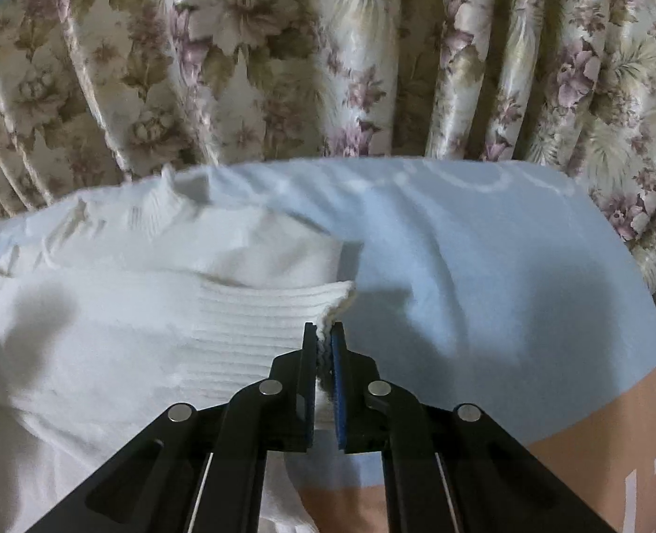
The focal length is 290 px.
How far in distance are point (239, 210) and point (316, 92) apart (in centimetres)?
30.5

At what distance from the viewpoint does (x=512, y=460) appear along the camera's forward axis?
4.7cm

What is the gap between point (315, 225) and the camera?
0.195 meters

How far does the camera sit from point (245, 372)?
12.5cm

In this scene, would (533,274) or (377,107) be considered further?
(377,107)

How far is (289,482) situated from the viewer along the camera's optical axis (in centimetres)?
9.7

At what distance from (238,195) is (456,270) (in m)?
0.171

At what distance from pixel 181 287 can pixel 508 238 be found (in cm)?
22.1

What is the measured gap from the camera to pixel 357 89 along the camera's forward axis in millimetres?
315

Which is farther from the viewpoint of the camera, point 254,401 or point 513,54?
point 513,54

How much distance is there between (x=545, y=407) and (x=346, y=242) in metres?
0.160

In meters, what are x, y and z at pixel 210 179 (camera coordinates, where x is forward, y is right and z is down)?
(0.238, -0.105, -0.078)

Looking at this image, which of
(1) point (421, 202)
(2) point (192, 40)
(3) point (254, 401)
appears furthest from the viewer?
(2) point (192, 40)

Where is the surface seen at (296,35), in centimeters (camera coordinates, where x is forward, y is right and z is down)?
(32.2, -4.3, -33.5)

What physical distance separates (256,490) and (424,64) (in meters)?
0.538

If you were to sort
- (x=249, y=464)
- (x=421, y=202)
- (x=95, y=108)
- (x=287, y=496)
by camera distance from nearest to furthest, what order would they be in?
(x=249, y=464)
(x=287, y=496)
(x=421, y=202)
(x=95, y=108)

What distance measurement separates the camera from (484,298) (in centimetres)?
15.6

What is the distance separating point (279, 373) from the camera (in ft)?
0.285

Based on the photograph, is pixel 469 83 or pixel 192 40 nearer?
pixel 192 40

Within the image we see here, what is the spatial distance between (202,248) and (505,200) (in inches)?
9.38

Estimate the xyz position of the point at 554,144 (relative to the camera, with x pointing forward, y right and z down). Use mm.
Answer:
(324, 361, -189)

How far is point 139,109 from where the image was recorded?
377 mm

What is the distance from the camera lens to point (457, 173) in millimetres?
229
